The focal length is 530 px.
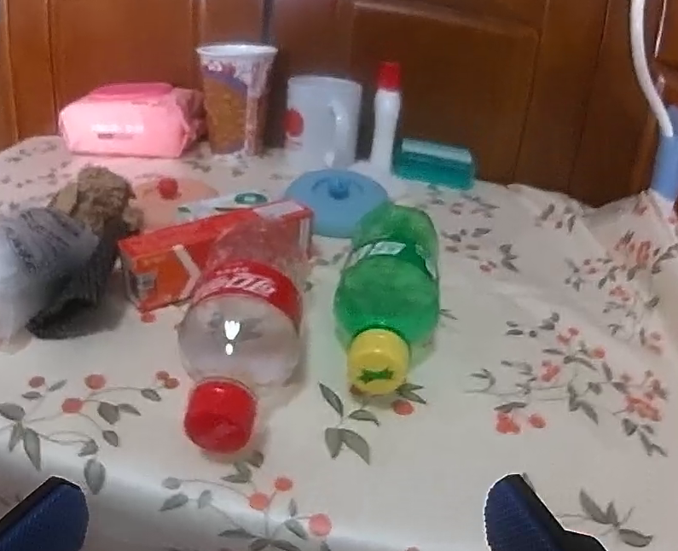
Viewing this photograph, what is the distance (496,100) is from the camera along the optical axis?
1.898 ft

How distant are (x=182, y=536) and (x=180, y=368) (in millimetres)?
97

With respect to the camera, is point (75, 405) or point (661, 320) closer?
point (75, 405)

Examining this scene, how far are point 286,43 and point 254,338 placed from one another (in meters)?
0.449

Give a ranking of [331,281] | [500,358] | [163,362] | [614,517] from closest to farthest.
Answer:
[614,517], [163,362], [500,358], [331,281]

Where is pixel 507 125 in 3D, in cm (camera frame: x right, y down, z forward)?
(20.4, -18.2, 59.1)

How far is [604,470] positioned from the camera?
0.247 meters

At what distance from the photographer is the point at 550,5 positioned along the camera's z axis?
0.509 m

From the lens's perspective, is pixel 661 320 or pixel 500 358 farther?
pixel 661 320

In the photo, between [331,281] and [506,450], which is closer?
[506,450]

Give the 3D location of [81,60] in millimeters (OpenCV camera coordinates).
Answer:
(-333, -303, 605)

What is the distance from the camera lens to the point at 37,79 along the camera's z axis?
623mm

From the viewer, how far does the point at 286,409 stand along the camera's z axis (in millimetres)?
262

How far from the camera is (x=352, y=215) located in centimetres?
44.0

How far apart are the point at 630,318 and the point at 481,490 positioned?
0.774 ft

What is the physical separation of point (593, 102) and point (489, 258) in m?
0.294

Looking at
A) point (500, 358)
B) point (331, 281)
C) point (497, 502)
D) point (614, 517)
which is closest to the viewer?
point (497, 502)

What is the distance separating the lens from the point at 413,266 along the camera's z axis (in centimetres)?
29.0

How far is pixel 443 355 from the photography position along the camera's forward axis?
31.7cm

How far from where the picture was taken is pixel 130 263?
0.303m

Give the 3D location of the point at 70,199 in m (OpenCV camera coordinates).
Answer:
(-0.189, -0.059, 0.337)

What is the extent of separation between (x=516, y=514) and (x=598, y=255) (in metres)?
0.418

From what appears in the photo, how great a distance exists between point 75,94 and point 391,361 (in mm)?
617
